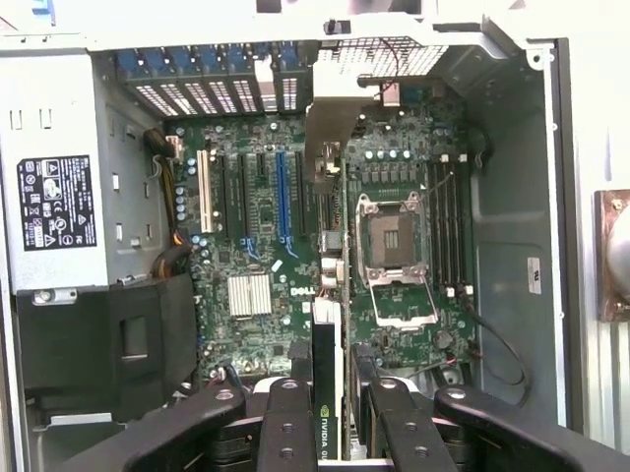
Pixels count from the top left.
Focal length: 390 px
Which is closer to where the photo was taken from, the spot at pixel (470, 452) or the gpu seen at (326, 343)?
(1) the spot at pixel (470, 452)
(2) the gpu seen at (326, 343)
1
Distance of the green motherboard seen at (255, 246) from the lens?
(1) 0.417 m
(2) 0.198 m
1
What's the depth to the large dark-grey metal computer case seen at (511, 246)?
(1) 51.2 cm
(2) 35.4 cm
2
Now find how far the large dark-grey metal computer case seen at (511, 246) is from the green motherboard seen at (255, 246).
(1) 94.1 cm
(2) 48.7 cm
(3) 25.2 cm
3
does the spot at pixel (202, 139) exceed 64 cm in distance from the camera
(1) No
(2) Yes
1
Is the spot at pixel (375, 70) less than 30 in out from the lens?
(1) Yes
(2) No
1
